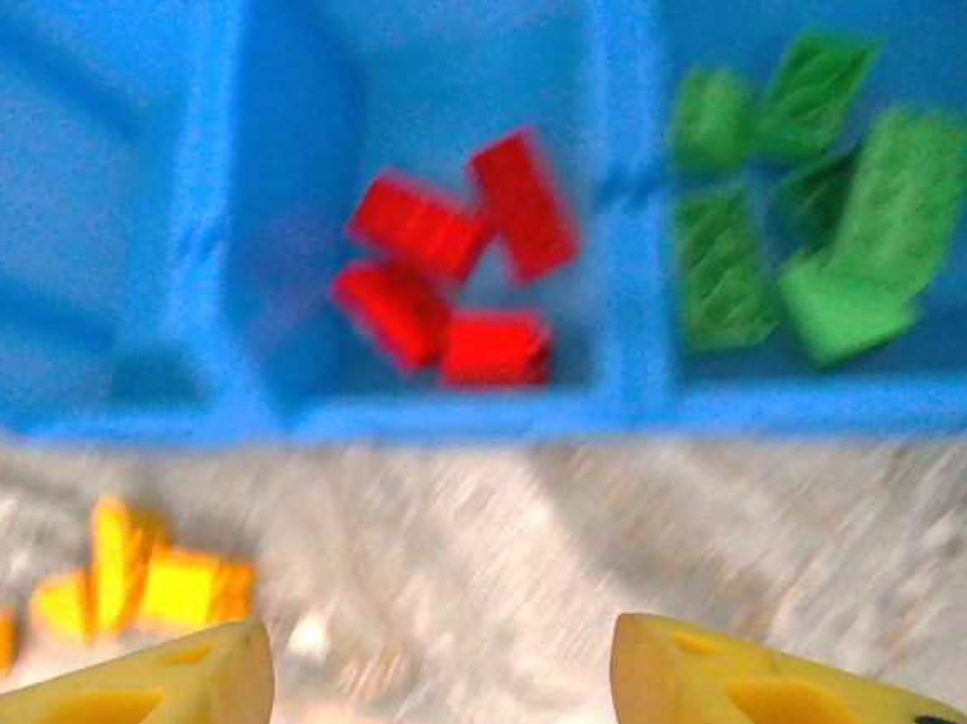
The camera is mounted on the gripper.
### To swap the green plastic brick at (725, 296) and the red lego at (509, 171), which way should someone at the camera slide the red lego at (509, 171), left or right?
right

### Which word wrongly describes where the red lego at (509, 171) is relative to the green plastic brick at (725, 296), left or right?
right

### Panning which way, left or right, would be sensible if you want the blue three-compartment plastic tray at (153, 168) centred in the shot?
left

